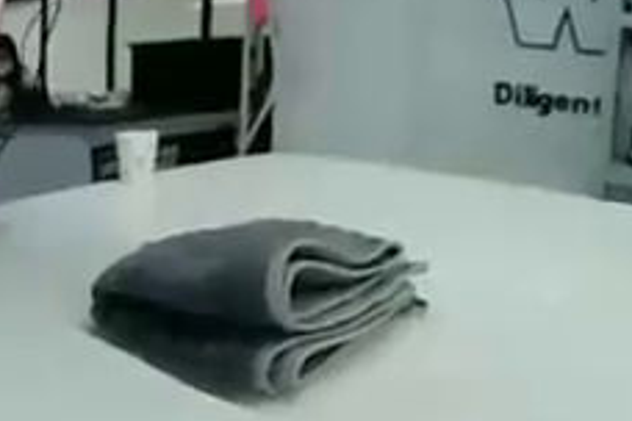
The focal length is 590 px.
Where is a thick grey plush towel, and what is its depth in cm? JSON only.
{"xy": [242, 308], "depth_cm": 32.5}
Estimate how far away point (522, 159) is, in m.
2.640
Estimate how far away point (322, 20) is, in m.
2.797
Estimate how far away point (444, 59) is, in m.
2.661
